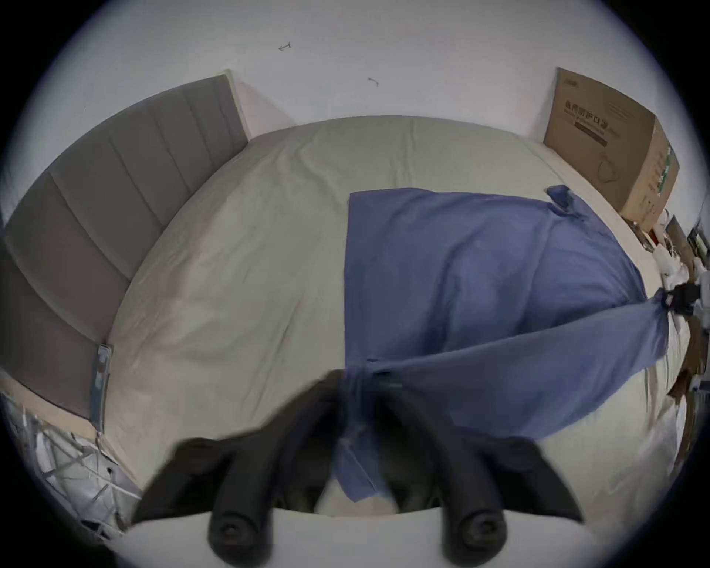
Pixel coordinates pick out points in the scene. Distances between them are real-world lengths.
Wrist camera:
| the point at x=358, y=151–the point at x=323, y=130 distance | 30.1 cm |
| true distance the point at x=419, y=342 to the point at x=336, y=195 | 26.3 cm |
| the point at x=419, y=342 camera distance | 16.5 cm |
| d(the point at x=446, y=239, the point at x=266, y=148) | 65.4 cm |
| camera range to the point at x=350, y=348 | 18.2 cm |
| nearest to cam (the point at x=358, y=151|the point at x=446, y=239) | the point at x=446, y=239 |
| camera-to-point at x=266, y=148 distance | 56.3 cm |
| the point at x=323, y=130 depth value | 60.2 cm |
